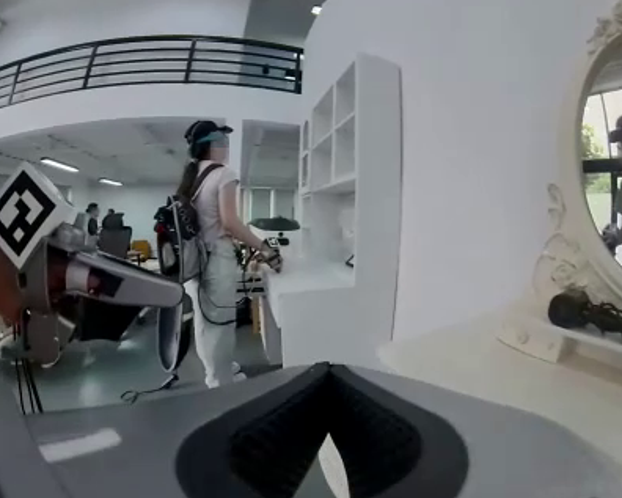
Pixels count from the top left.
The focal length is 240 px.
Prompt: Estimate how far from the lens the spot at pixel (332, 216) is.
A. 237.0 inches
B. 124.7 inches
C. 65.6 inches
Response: C

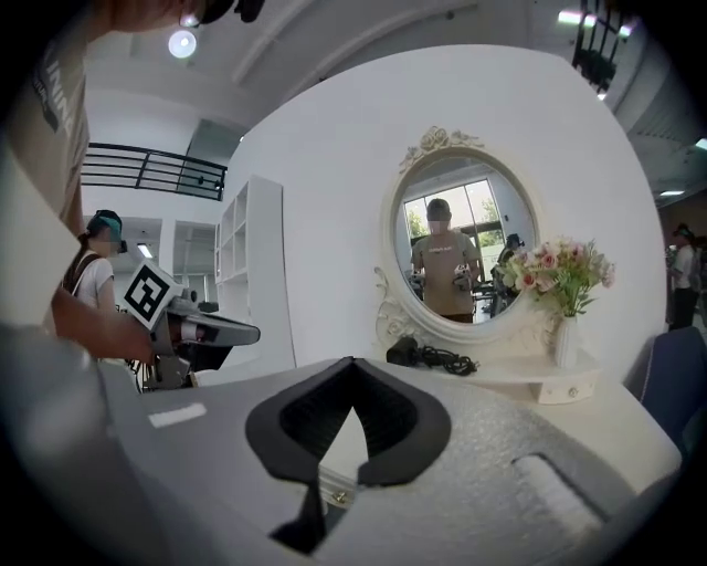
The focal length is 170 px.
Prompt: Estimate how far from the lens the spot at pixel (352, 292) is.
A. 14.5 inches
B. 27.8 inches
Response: B

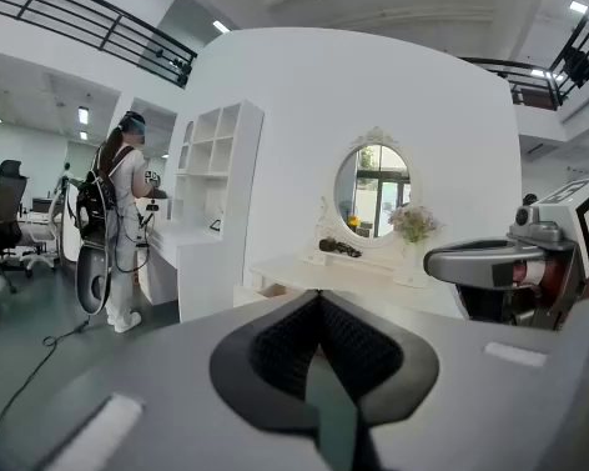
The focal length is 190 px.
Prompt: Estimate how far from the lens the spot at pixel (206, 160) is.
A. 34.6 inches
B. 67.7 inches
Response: B

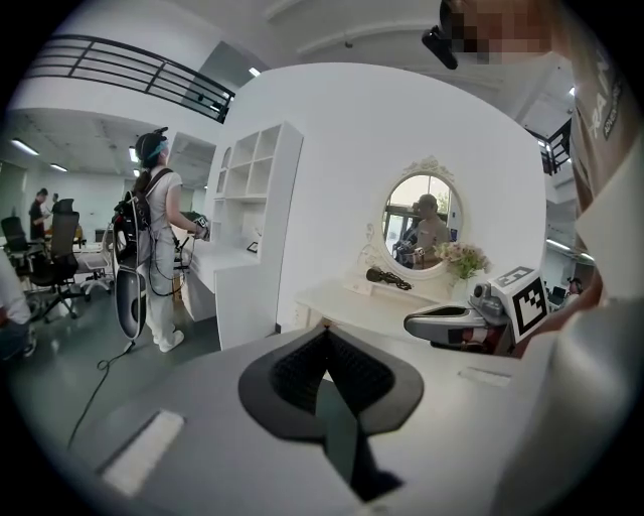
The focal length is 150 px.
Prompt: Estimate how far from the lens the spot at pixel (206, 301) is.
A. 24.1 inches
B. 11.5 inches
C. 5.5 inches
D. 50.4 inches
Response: D

